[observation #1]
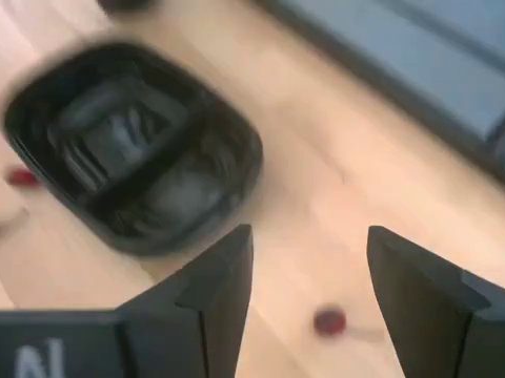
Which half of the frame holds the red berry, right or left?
right
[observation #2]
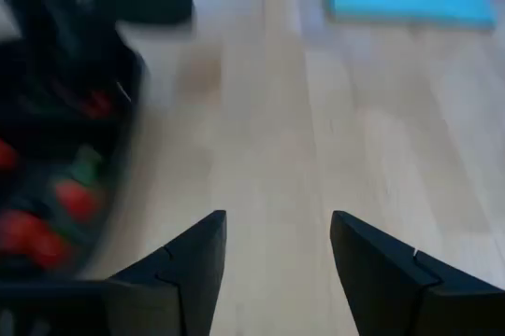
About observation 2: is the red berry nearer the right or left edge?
left
